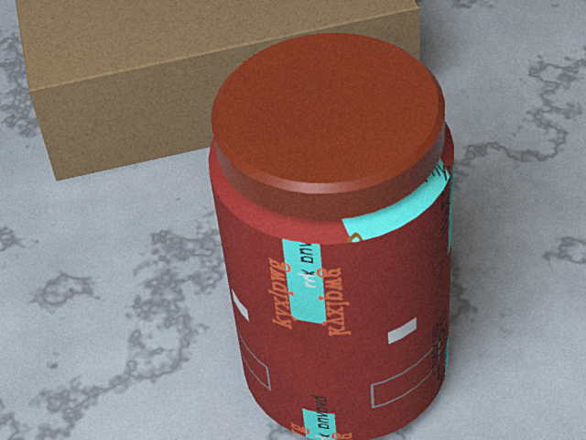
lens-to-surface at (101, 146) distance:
0.536 m
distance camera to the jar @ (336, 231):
0.360 m
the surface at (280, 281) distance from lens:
0.379 m
